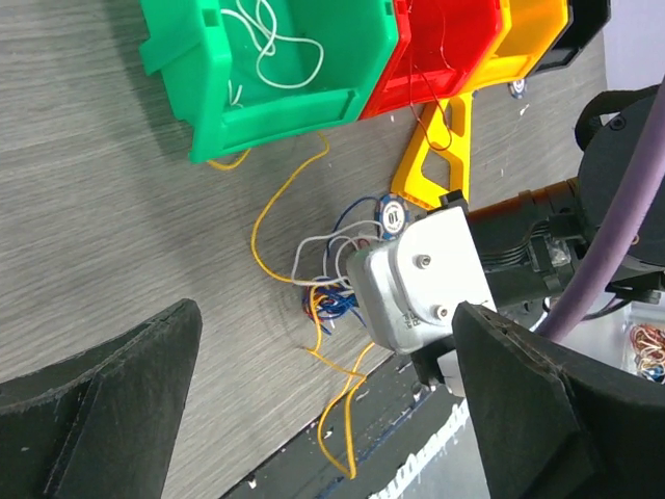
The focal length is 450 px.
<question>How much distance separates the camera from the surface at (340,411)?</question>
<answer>The distance from the camera to the surface at (340,411) comes out to 14.0 inches.</answer>
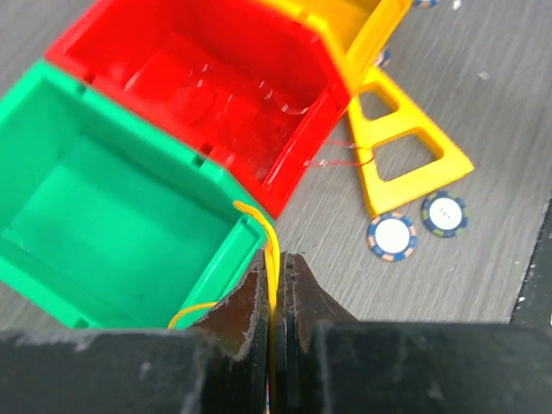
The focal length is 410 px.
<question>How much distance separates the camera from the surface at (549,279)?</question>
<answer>The distance from the camera to the surface at (549,279) comes out to 13.0 inches.</answer>
